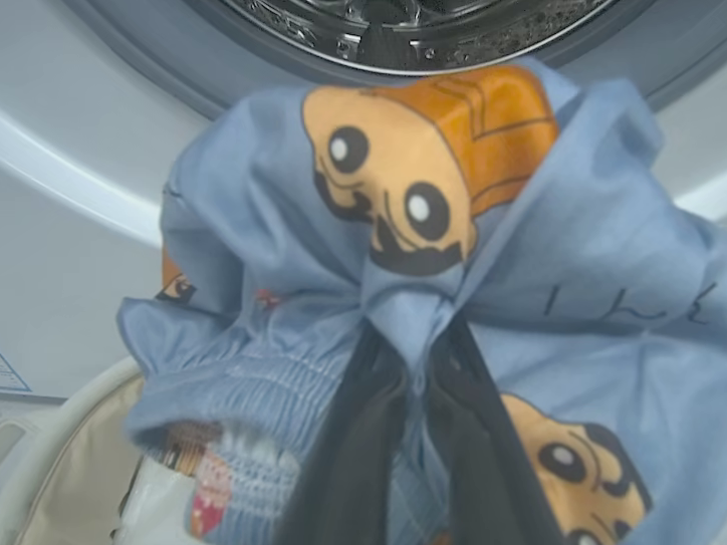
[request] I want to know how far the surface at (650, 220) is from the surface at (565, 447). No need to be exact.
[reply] Approximately 4 cm
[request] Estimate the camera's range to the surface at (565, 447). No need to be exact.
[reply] Approximately 9 cm
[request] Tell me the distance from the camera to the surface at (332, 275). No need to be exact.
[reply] Approximately 10 cm
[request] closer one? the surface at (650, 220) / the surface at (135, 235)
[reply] The surface at (650, 220)
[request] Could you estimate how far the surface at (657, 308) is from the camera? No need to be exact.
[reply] Approximately 9 cm
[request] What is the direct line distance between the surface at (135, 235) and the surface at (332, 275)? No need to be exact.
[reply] Approximately 21 cm
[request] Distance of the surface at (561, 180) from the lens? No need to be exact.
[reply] Approximately 8 cm
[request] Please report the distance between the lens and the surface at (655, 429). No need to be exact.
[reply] Approximately 9 cm
